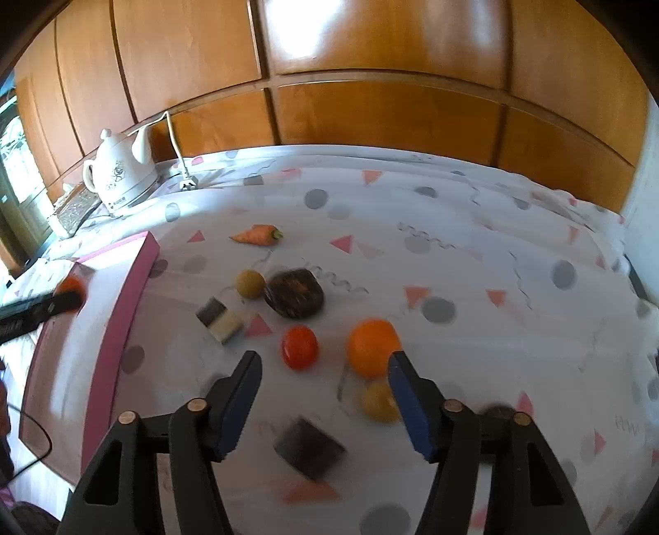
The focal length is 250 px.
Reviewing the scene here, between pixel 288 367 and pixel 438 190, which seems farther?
pixel 438 190

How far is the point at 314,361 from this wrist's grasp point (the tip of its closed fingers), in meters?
0.052

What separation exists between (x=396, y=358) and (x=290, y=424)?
9.1cm

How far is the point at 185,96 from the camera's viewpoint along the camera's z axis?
33.6 cm

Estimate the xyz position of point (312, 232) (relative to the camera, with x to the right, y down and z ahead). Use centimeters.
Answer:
(-1.2, -6.0, 27.4)

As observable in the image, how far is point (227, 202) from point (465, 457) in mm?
357

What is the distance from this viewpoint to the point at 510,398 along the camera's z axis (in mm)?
139

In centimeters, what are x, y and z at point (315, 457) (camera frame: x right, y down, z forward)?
(-0.4, 8.8, 11.0)

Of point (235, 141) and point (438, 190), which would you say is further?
point (235, 141)

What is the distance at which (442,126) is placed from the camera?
307 mm

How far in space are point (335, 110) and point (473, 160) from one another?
9.51 inches

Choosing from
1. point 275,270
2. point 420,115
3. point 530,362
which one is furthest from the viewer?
point 420,115

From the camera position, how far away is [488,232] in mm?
221

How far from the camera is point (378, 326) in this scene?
0.157 m

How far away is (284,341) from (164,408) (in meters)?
0.114

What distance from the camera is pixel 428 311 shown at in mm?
196

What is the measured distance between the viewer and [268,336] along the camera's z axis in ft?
0.637

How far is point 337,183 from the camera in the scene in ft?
0.985

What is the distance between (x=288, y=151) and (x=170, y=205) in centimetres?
21.4

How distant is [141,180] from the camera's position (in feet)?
1.277

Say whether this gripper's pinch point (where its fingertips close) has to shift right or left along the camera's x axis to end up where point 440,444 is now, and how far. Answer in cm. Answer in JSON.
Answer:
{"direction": "right", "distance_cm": 3.3}

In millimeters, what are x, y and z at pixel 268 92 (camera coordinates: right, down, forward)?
(-94, -333, 331)

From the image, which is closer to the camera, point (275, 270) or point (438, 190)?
point (275, 270)

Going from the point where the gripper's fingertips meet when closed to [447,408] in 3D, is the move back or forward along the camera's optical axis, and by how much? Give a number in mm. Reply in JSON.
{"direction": "back", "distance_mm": 59}

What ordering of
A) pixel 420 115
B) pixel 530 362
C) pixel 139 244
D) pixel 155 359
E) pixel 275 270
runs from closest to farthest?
1. pixel 530 362
2. pixel 155 359
3. pixel 275 270
4. pixel 139 244
5. pixel 420 115

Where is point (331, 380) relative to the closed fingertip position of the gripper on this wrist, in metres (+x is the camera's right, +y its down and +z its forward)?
(0.004, 0.028, 0.039)

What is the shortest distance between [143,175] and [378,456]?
0.589m
